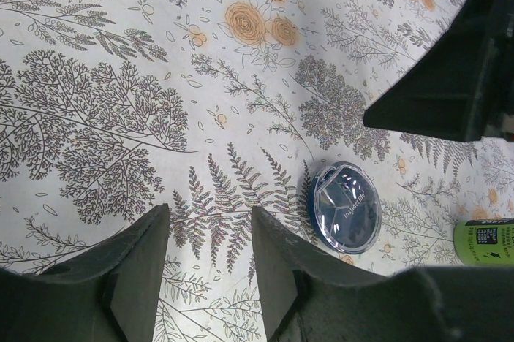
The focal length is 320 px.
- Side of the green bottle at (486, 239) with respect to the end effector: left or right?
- That's right.
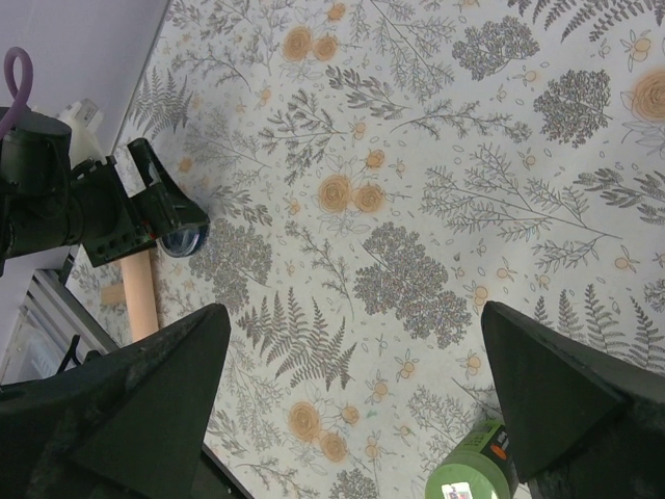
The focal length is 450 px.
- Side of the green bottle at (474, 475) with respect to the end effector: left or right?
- That's right.
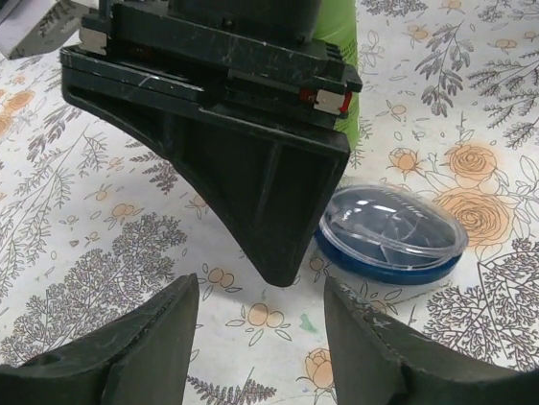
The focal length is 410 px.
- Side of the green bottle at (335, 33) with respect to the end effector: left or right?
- That's right.
